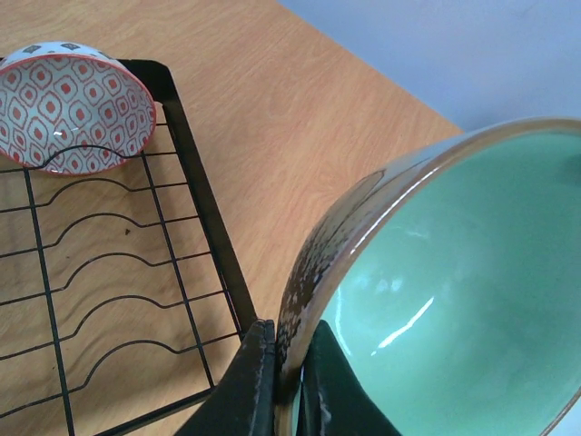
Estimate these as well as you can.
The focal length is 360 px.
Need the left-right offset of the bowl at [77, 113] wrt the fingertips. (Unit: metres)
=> 0.191 m to the left to line up with the bowl at [77, 113].
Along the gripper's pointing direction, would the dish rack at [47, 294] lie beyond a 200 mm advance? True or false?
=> false
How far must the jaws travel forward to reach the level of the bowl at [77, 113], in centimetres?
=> 24.6 cm along the approach axis.
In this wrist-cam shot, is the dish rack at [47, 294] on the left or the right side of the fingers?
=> Going by the photo, left.
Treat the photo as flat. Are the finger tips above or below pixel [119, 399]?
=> In the photo, the finger tips are above pixel [119, 399].
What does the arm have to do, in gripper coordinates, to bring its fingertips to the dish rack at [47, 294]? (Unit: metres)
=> The TCP reaches the dish rack at [47, 294] after a tool-frame translation of 0.186 m to the left, 0.099 m down and 0.141 m forward.
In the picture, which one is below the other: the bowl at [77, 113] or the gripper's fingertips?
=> In the picture, the gripper's fingertips are below the bowl at [77, 113].
